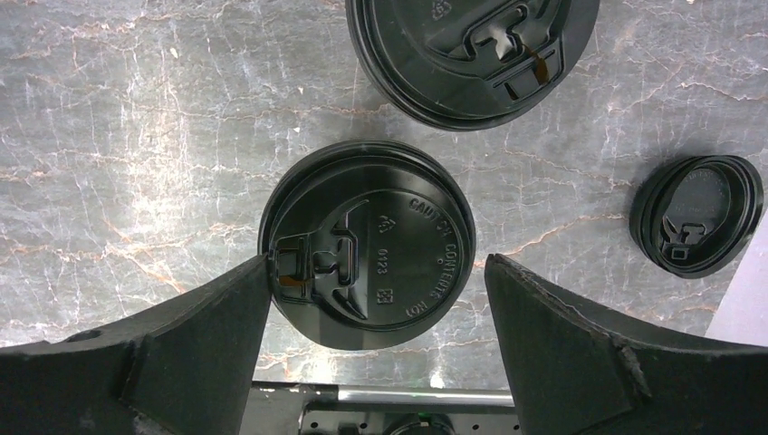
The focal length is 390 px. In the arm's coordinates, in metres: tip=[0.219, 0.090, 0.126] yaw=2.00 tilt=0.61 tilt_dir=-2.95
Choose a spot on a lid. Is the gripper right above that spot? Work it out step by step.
Lid: pixel (366, 235)
Going straight down, the gripper lands at: (377, 262)
Gap right in the picture ~ -0.004 m
Gap up in the picture ~ 0.012 m
Picture right, in the arm's axes = (cos(yaw), sin(yaw)) = (cos(2.00), sin(2.00)) = (-0.416, 0.909)
Picture up, in the arm's axes = (-sin(yaw), cos(yaw)) = (-0.909, -0.416)
Move = gap right * picture right + gap up * picture up = -0.004 * (-0.416, 0.909) + 0.012 * (-0.909, -0.416) = (-0.009, -0.009) m
Goal = tip + move = (0.219, 0.090) + (-0.009, -0.009) = (0.210, 0.081) m
Distance to move = sqrt((-0.009)**2 + (-0.009)**2) = 0.013 m
Lined up (within 0.02 m)? 0.013 < 0.02, so yes
